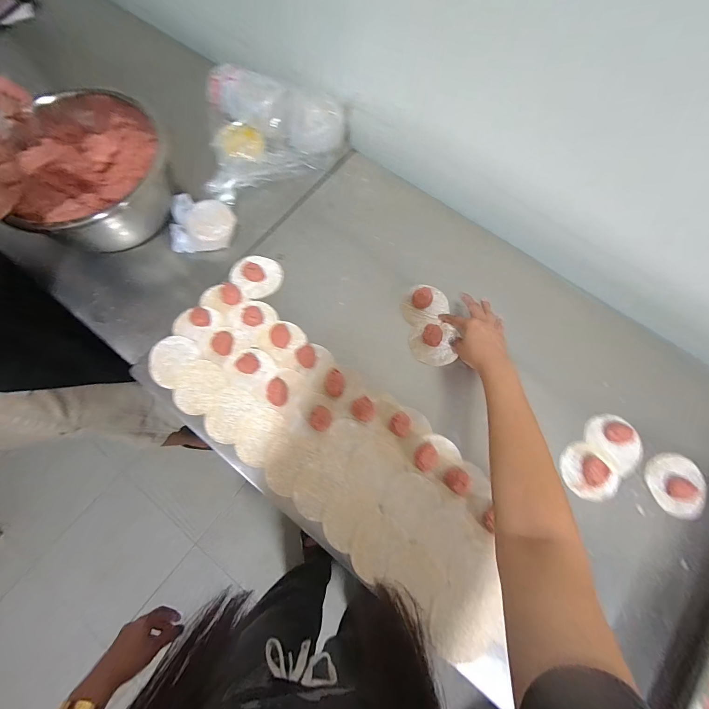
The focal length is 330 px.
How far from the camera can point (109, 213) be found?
528 millimetres

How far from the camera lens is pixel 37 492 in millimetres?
1168

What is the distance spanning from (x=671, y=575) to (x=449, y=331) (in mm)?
460

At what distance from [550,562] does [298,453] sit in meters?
0.340

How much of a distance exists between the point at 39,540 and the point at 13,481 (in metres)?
0.236

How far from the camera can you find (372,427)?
508mm

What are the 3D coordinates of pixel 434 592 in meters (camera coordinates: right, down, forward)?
(0.109, 0.324, 0.447)

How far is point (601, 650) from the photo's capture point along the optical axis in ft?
0.678

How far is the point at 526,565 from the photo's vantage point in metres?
0.263

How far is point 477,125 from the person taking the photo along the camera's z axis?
2.491 ft

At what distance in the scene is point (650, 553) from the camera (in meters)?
0.466

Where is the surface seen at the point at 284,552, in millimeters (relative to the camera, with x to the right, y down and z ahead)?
(-239, 679, 1126)

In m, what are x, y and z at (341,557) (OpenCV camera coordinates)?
(-0.018, 0.285, 0.461)

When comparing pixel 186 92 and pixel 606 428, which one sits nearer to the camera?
pixel 606 428

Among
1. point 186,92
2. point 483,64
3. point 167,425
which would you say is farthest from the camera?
point 186,92

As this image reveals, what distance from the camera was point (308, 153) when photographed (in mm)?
641

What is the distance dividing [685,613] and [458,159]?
91.7 centimetres

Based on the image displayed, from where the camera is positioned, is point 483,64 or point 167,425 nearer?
point 483,64

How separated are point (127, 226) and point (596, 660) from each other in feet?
2.465

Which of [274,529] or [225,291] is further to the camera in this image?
[274,529]

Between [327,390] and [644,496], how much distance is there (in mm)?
498

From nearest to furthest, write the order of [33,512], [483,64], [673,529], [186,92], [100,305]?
[673,529], [100,305], [483,64], [186,92], [33,512]

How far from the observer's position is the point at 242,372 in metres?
0.537
